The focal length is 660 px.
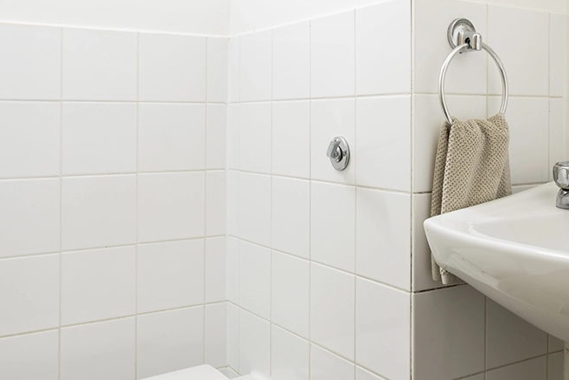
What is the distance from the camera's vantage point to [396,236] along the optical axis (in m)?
1.10

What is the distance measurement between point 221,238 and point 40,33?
2.11 feet

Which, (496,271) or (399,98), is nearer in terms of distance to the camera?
(496,271)

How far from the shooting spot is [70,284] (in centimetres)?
161

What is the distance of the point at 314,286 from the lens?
1.36 meters

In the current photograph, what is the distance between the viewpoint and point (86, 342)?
1630 mm

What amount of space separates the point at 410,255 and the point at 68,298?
88 centimetres

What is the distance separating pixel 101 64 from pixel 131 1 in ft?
0.57

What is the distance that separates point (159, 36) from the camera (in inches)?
64.6

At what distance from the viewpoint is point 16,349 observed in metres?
1.57

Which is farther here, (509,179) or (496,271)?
(509,179)

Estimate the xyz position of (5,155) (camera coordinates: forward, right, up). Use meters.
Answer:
(1.52, -0.59, 0.08)

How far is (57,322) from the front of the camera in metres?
1.60

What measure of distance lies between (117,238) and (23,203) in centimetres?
21

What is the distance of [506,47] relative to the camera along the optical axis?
44.8 inches

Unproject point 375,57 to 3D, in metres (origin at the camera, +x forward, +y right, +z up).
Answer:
(1.12, 0.16, 0.23)

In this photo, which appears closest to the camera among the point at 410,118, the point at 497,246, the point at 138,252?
the point at 497,246

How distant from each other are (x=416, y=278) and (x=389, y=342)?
0.13 metres

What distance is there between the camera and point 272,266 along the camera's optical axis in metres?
1.53

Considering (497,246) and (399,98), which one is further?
(399,98)

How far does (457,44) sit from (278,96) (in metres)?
0.50

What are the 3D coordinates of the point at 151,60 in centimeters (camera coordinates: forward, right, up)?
(164, -32, 32)

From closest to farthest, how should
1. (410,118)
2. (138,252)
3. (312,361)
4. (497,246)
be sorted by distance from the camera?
(497,246) → (410,118) → (312,361) → (138,252)
